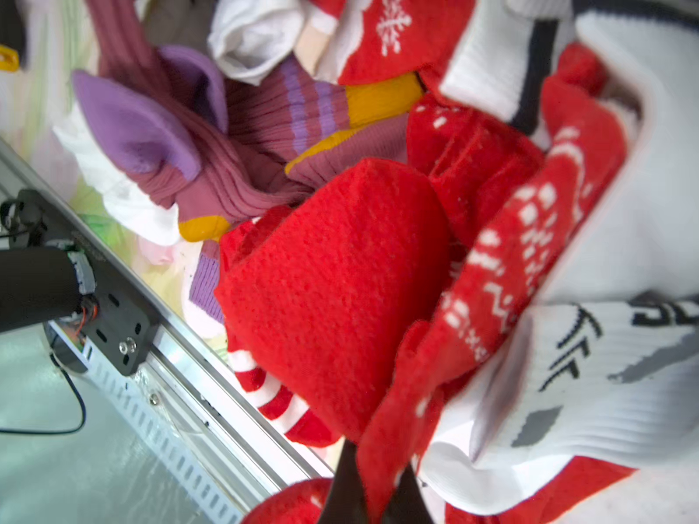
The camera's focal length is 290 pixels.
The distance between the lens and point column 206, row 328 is 24.9 centimetres.
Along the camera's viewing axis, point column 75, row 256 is 27.4 centimetres out.
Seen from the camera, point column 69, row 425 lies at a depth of 33.9 centimetres.
